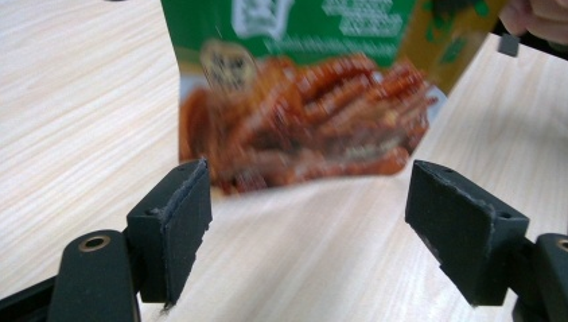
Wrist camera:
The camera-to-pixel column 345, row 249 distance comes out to 19.1 cm.
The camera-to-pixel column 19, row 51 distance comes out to 28.3 cm.
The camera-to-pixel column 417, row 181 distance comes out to 9.6 cm.
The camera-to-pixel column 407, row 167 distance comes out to 23.3 cm.
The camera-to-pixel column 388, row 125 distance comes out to 18.2 cm.
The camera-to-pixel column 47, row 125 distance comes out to 23.3 cm.
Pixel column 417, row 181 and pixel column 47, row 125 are 27.4 cm apart.
